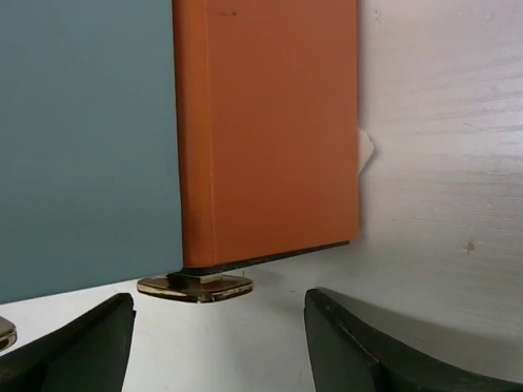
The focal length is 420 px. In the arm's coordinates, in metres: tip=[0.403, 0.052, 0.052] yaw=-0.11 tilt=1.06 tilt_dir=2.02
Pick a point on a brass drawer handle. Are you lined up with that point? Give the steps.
Brass drawer handle: pixel (195, 288)
Spot straight below the gripper: (263, 290)
Gap right in the picture ≈ 0.021 m, after correcting for the viewing angle (in raw pixels, the point is left of the landing spot)
Gap up in the picture ≈ 0.009 m
Picture right, in the arm's axes = (cos(yaw), sin(yaw)) = (cos(-0.11), sin(-0.11)) = (0.994, -0.110)
Picture up, in the arm's axes = (-sin(yaw), cos(yaw)) = (0.110, 0.994)
Move = gap right · picture right + gap up · picture up = 0.021 · (0.994, -0.110) + 0.009 · (0.110, 0.994) = (0.022, 0.007) m
Target = tip + move = (0.403, 0.052) + (0.022, 0.007) = (0.425, 0.059) m
Distance to move = √(0.022² + 0.007²) = 0.023 m
Lined up (within 0.02 m)? 0.023 ≥ 0.02, so no
